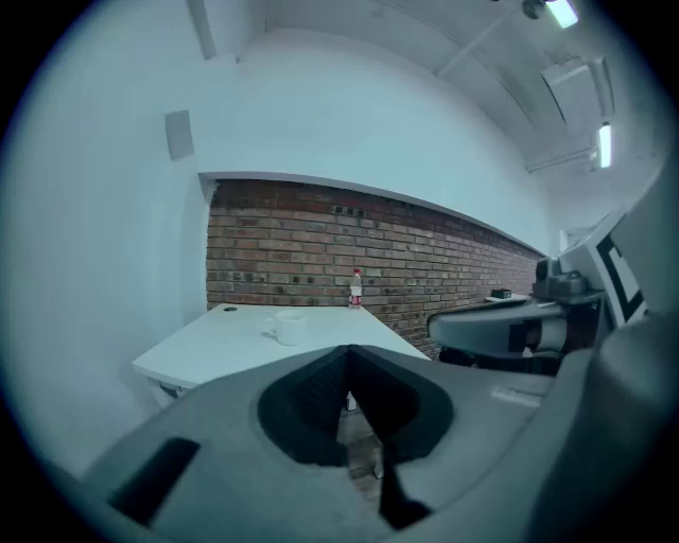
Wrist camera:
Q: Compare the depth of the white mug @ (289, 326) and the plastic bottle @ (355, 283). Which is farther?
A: the plastic bottle
